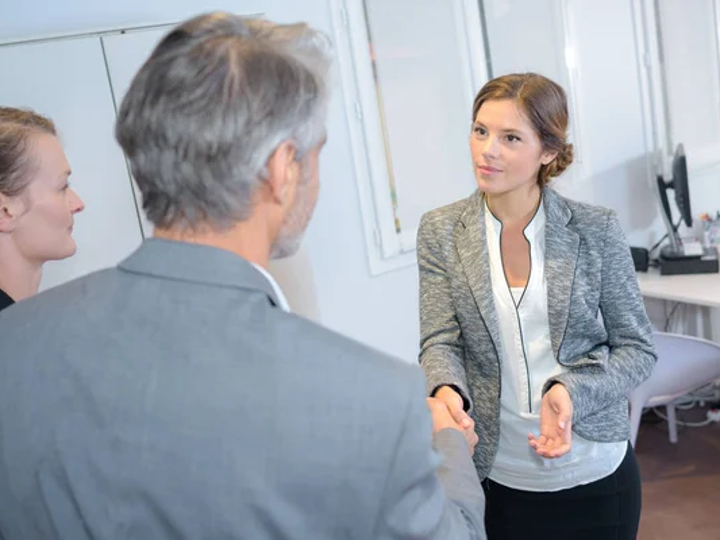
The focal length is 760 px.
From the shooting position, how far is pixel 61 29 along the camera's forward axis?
2324 millimetres

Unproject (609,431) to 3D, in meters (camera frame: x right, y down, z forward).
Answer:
(0.52, 0.33, 1.58)

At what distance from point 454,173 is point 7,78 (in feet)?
5.48

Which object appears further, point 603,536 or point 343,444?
point 603,536

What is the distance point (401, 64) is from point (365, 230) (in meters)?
0.65

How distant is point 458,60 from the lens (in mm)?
3054

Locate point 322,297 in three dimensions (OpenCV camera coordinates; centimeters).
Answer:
(-14, 10, 280)

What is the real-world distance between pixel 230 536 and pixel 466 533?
10.9 inches

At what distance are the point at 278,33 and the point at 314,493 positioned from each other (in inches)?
18.8

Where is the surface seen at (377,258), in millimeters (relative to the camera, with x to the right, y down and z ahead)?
(67, -44, 2925)

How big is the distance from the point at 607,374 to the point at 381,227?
1.50 meters

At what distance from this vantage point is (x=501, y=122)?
1.68 m

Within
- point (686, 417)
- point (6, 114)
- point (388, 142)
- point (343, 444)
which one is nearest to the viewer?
point (343, 444)

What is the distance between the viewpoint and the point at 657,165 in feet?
11.5

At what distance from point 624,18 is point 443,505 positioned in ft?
10.6

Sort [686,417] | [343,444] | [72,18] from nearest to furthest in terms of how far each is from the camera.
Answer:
[343,444]
[72,18]
[686,417]

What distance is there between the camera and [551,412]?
1.48 metres

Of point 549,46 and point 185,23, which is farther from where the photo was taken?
point 549,46

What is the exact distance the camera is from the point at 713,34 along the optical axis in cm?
383

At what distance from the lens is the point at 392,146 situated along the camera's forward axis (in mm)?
2929

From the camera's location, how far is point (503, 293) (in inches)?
63.7

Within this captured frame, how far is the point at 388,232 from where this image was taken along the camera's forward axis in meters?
2.95

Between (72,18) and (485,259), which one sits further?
(72,18)
